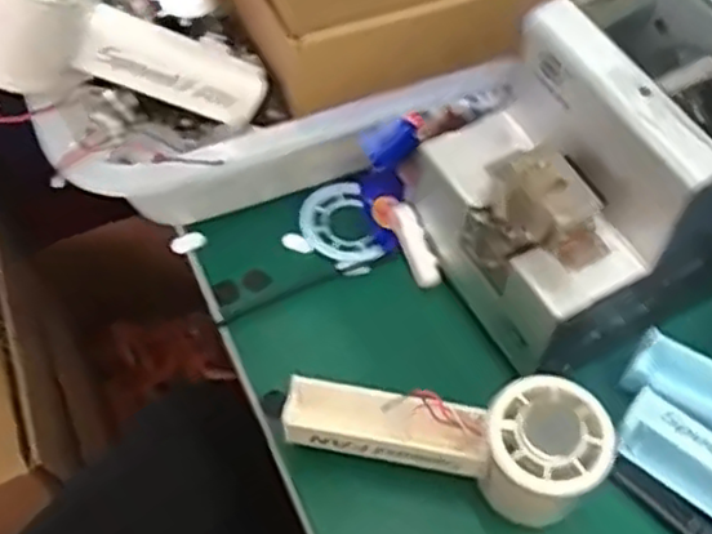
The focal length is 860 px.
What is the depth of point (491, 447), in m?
0.39
